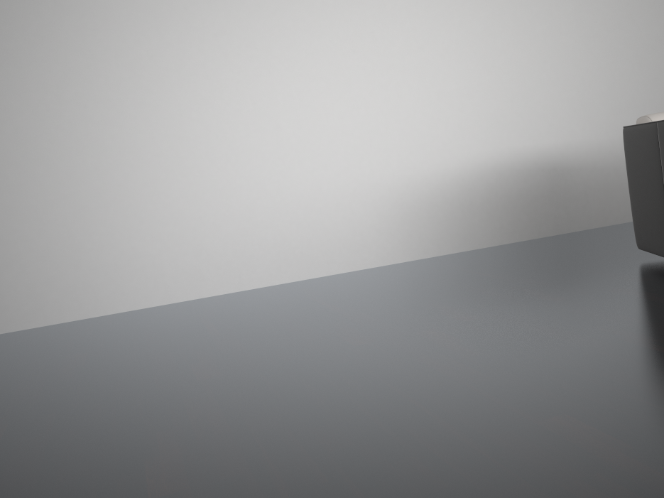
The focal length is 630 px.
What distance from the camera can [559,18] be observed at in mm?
4151

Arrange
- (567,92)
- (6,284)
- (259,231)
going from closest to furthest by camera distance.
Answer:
(6,284) → (259,231) → (567,92)

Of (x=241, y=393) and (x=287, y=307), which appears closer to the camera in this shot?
(x=241, y=393)

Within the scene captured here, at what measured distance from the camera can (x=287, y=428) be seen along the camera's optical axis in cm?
159

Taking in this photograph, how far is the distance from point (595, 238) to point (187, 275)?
98.0 inches

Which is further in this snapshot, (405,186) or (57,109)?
(405,186)

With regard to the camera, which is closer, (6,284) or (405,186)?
(6,284)

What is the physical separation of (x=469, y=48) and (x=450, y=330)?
2363 millimetres

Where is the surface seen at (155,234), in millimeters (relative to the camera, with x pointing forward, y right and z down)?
(3401, -953, -79)

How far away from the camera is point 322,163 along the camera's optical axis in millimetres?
3676

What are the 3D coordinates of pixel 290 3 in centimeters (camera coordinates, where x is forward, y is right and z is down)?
(353, -25, -144)

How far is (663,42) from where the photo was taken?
4460 mm

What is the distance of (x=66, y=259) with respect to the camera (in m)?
3.27

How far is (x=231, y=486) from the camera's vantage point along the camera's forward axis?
1.33m

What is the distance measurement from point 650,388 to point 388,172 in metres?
2.45

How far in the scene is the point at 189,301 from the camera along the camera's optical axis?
3459 mm

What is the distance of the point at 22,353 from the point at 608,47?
4.09m

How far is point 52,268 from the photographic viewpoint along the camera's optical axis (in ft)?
10.7

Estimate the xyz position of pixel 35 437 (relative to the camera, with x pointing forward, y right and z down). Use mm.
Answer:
(1745, -786, 492)

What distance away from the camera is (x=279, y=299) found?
10.5 ft

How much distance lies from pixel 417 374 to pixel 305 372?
0.36m

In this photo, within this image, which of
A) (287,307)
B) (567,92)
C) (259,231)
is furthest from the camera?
(567,92)

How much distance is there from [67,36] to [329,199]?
168 cm
